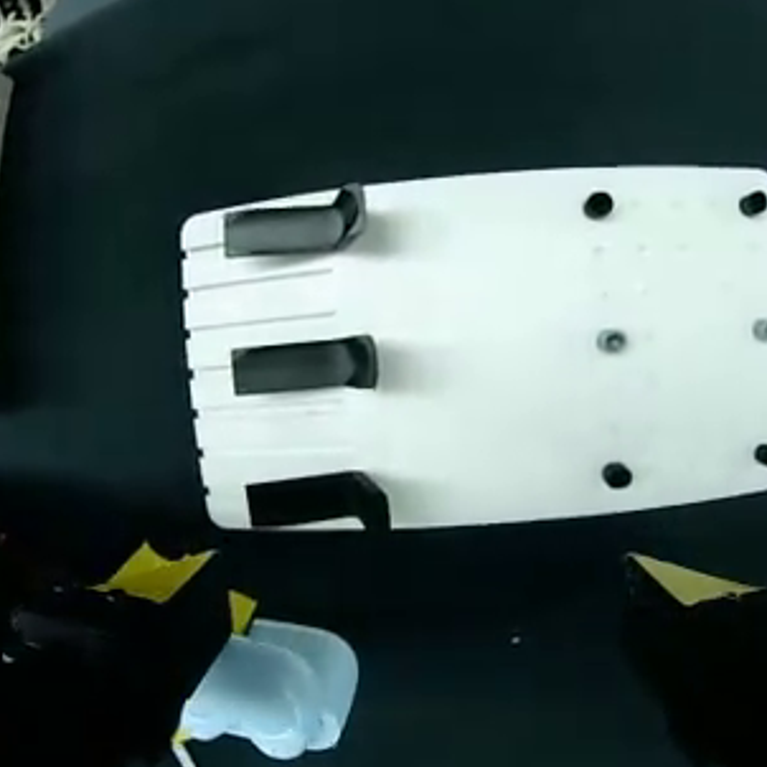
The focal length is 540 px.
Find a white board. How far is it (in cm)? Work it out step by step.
Position in the image: (483, 285)
Edges: (478, 175), (504, 522)
Apparent size = √((504 - 478)² + (522 - 175)²) = 348 px
True size ≈ 15.9 cm
Depth = focal length × true size / apparent size = 540 × 15.9 / 348 = 24.7 cm
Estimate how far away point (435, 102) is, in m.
0.24
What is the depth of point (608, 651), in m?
0.24
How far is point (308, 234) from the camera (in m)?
0.22
